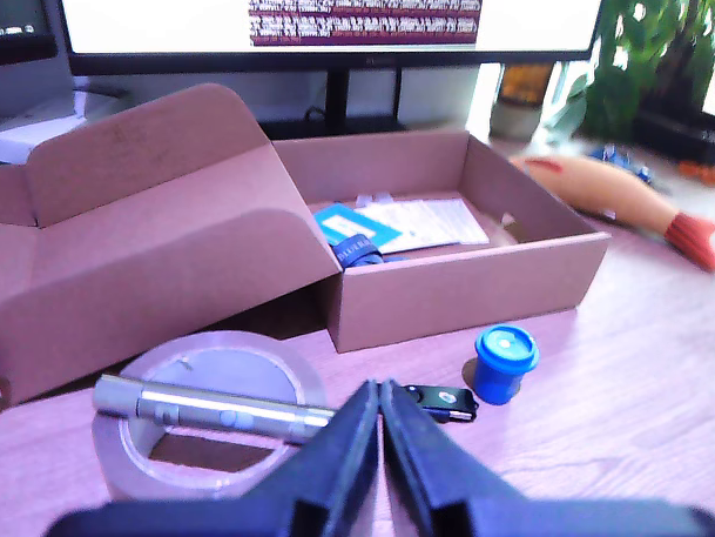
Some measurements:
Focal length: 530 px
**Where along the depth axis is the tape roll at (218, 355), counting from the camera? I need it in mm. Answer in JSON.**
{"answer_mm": 284}

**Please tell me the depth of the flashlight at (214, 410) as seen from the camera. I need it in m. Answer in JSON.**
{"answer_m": 0.232}

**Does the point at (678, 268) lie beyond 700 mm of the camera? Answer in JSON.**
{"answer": false}

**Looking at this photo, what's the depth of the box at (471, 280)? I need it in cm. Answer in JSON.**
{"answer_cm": 35.6}

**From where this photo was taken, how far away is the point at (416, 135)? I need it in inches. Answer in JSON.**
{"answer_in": 20.1}

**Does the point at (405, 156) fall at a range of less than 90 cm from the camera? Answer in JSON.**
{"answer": true}

